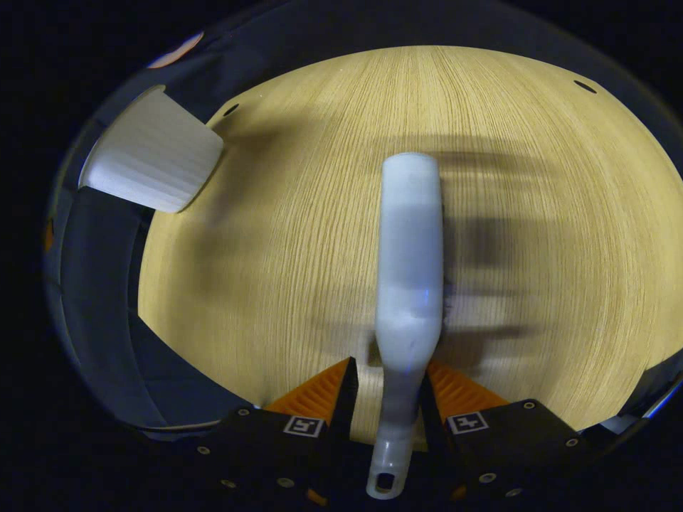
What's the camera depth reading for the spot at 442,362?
Approximately 13.1 centimetres.
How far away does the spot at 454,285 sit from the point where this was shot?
Approximately 13.5 centimetres.
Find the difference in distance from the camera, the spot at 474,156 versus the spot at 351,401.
Approximately 2.9 centimetres.
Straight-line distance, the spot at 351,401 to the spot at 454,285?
Approximately 10.6 centimetres.
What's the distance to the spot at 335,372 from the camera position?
Approximately 11.7 centimetres.
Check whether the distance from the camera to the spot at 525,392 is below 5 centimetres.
No.
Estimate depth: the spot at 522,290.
Approximately 11.6 centimetres.
